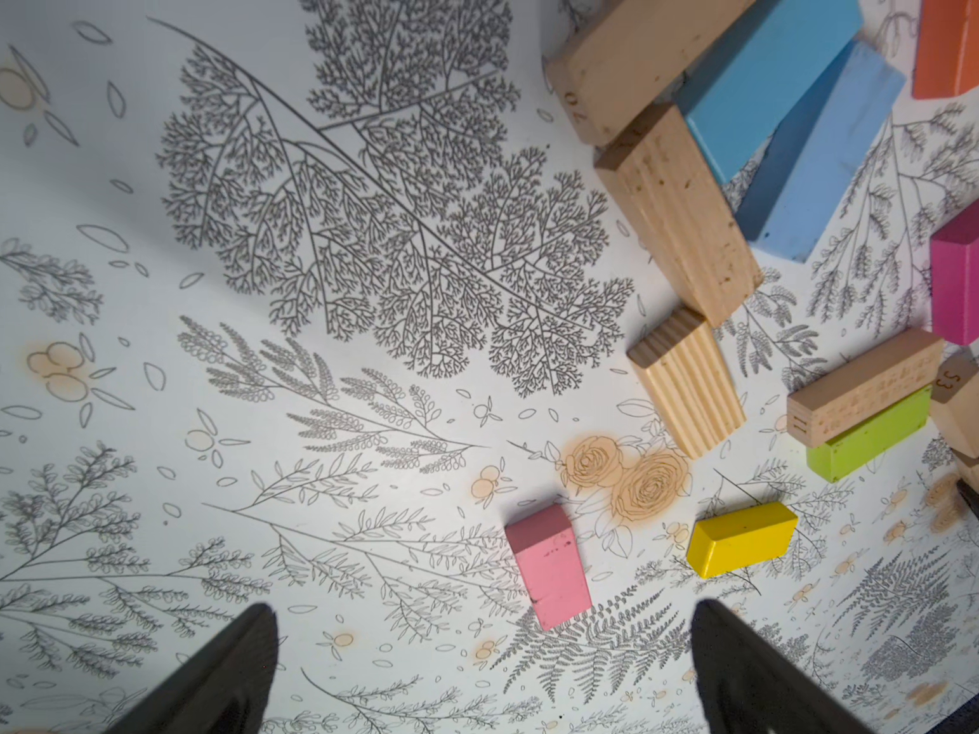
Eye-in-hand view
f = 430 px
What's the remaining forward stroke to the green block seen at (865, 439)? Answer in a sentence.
The axial distance from the jaws to the green block seen at (865, 439) is 12 cm.

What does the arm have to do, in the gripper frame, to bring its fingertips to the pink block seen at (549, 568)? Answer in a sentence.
Move 3 cm to the right, 7 cm down and 8 cm forward.

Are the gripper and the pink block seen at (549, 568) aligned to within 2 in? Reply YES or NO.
NO.

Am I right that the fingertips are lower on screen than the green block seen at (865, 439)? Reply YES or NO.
YES.

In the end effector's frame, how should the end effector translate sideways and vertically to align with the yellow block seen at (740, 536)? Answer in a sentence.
The gripper should go 14 cm to the right and 9 cm down.

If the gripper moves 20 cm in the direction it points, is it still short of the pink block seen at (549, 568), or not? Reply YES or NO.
NO.

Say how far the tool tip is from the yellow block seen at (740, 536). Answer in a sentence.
The distance separating the yellow block seen at (740, 536) from the fingertips is 20 cm.

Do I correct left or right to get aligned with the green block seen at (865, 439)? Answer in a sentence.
The side of the gripper that the green block seen at (865, 439) is on is the right.

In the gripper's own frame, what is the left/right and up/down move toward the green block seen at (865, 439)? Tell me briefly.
Shift 20 cm to the right and 4 cm down.

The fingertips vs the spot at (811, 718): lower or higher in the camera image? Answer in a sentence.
The fingertips are higher in the camera image.

